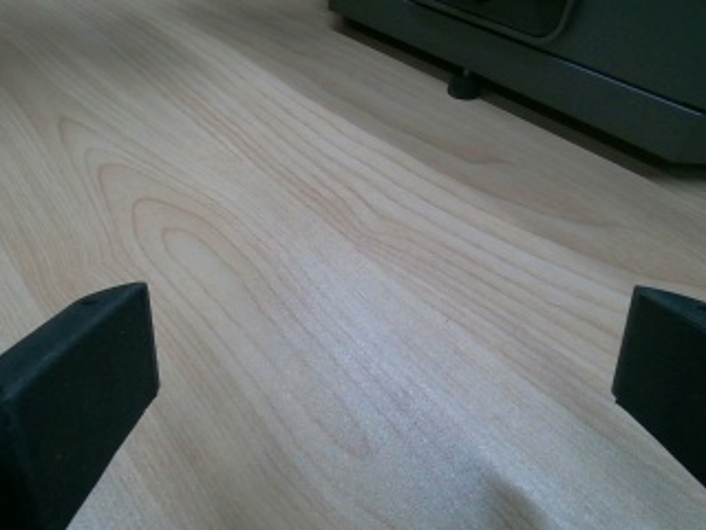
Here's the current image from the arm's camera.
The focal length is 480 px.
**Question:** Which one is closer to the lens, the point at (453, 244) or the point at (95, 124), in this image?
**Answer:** point at (453, 244)

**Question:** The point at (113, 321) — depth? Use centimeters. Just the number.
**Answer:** 7.8

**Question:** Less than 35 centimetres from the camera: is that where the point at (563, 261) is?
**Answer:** Yes

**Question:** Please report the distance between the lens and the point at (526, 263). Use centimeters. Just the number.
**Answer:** 21.9

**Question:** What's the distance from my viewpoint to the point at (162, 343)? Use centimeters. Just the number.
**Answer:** 17.9

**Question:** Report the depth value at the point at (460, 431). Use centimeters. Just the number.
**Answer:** 16.0

